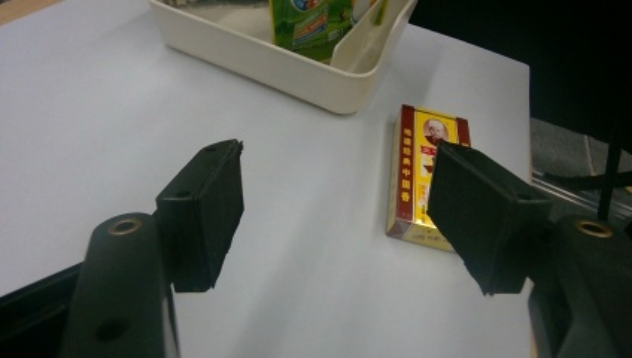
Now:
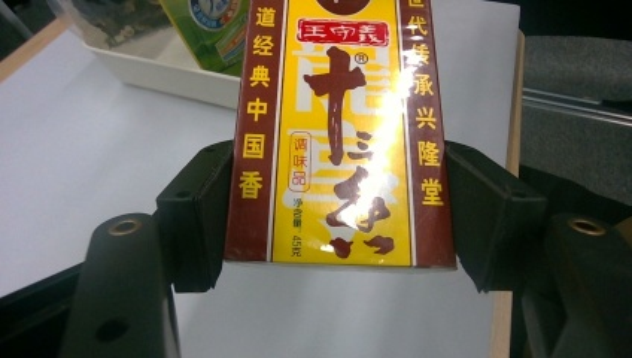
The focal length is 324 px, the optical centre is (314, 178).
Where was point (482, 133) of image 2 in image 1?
[508, 158]
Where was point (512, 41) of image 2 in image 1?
[525, 91]
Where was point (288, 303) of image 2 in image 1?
[346, 279]
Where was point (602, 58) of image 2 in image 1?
[544, 139]
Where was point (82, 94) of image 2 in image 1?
[117, 47]
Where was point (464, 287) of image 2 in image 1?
hidden
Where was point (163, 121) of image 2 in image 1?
[208, 90]
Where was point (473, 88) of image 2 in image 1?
[497, 121]
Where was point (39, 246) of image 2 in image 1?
[62, 187]
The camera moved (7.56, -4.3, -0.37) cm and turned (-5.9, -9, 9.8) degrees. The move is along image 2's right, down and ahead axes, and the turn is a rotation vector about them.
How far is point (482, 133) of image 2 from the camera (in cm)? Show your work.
In image 1: (508, 158)
Lens distortion: small
With the camera's turn undone = (508, 158) rotated by (5.9, 9, -9.8) degrees = (579, 78)
Disparity in x = 579 - 482 = 97 px
Pixels from centre = 579 - 314 = 265 px
Depth = (focal length · move right - pixels from centre · move ahead) / disparity = (324 · 7.56 - 265 · (-0.37)) / 97 = (2449.44 - (-98.05)) / 97 = 2547.49 / 97 = 26.3 cm
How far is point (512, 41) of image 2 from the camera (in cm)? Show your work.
In image 1: (525, 91)
Lens distortion: small
With the camera's turn undone = (525, 91) rotated by (5.9, 9, -9.8) degrees = (593, -6)
Disparity in x = 593 - 512 = 81 px
Pixels from centre = 593 - 314 = 279 px
Depth = (focal length · move right - pixels from centre · move ahead) / disparity = (324 · 7.56 - 279 · (-0.37)) / 81 = (2449.44 - (-103.23)) / 81 = 2552.67 / 81 = 31.5 cm
